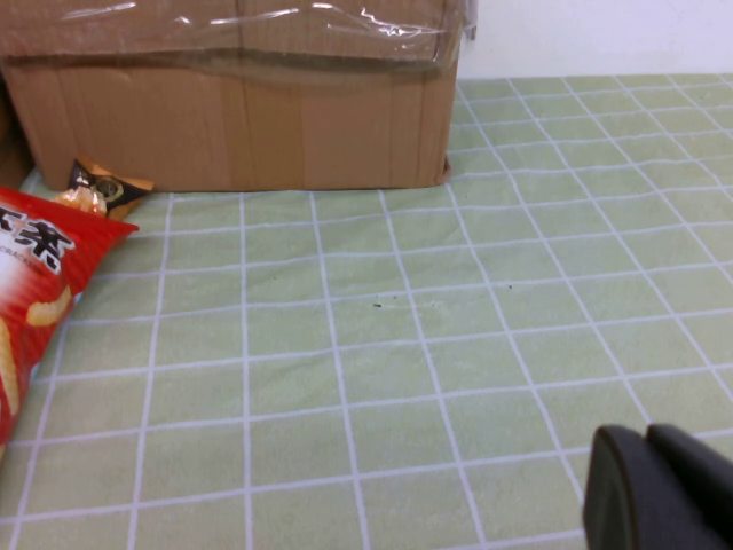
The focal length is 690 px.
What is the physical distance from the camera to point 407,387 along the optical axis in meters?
0.360

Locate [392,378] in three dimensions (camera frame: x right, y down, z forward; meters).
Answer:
(0.015, 0.046, 0.365)

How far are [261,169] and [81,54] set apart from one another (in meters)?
0.130

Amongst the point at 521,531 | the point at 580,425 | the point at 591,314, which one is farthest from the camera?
the point at 591,314

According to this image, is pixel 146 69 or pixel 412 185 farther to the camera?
pixel 412 185

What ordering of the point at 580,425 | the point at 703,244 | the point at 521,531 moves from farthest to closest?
the point at 703,244
the point at 580,425
the point at 521,531

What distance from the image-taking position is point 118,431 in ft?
1.110

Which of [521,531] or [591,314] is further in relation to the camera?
[591,314]

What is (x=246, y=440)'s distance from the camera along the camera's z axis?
33.5cm

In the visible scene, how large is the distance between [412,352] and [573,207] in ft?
0.608

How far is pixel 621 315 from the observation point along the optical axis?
40.5 cm

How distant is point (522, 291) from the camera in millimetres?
419

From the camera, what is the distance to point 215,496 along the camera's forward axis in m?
0.312

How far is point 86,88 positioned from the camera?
1.421 ft

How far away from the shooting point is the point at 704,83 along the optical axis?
646 mm

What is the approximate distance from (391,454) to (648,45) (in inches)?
19.68

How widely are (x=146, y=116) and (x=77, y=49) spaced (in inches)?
2.17

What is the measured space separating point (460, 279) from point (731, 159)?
0.270 m

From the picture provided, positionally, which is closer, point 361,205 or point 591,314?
point 591,314

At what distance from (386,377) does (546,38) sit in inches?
16.10

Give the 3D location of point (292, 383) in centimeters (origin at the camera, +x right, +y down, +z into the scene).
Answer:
(-3.7, 4.8, 36.2)

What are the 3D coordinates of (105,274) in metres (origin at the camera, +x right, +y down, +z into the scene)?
(-0.157, -0.010, 0.426)

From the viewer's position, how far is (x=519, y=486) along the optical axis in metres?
0.318
